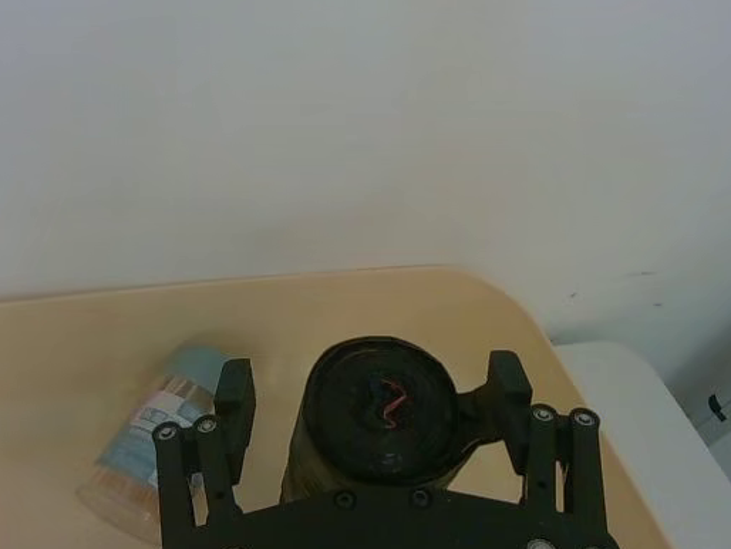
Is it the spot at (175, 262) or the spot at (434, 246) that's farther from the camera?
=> spot at (434, 246)
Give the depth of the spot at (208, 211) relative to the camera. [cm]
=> 24.8
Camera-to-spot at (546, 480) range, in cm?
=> 13.5
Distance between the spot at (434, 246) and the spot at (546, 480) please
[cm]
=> 18.2
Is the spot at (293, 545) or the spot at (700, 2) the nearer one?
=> spot at (293, 545)
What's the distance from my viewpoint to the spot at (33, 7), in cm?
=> 16.6
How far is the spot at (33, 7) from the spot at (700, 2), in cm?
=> 24.2
